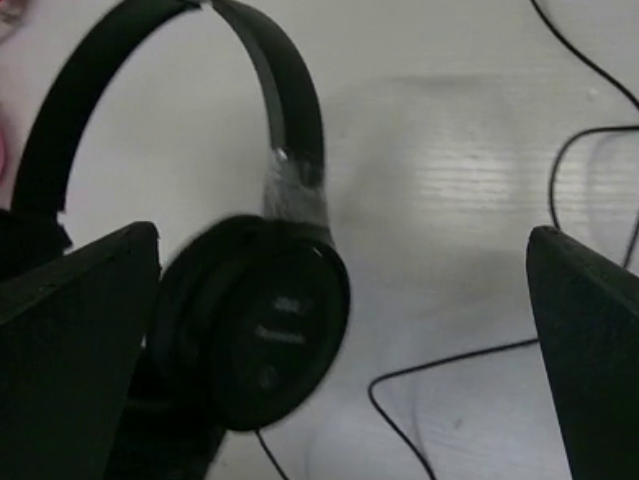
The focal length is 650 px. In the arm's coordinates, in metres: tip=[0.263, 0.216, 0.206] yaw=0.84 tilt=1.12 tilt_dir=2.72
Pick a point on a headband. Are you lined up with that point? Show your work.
Headband: pixel (290, 97)
Spot straight below the gripper: (562, 252)
Gap right in the picture ≈ -0.050 m
Gap up in the picture ≈ 0.049 m
Picture right, in the arm's axes = (cos(yaw), sin(yaw)) = (cos(0.84), sin(0.84)) = (0.667, 0.745)
Picture up, in the arm's axes = (-sin(yaw), cos(yaw)) = (-0.745, 0.667)
Move = gap right × picture right + gap up × picture up = -0.050 × (0.667, 0.745) + 0.049 × (-0.745, 0.667) = (-0.070, -0.005) m
Goal = tip + move = (0.263, 0.216) + (-0.070, -0.005) = (0.193, 0.211) m
Length of the move = √((-0.070)² + (-0.005)²) = 0.070 m
Lined up (within 0.02 m)? 0.070 ≥ 0.02, so no
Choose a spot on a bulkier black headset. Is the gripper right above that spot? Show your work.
Bulkier black headset: pixel (246, 326)
Spot straight below the gripper: (562, 252)
Gap right in the picture ≈ -0.056 m
Gap up in the picture ≈ -0.026 m
Picture right, in the arm's axes = (cos(yaw), sin(yaw)) = (cos(0.84), sin(0.84)) = (0.667, 0.745)
Picture up, in the arm's axes = (-sin(yaw), cos(yaw)) = (-0.745, 0.667)
Move = gap right × picture right + gap up × picture up = -0.056 × (0.667, 0.745) + (-0.026) × (-0.745, 0.667) = (-0.018, -0.059) m
Goal = tip + move = (0.263, 0.216) + (-0.018, -0.059) = (0.245, 0.157) m
Length of the move = √((-0.018)² + (-0.059)²) = 0.062 m
Lined up (within 0.02 m)? 0.062 ≥ 0.02, so no
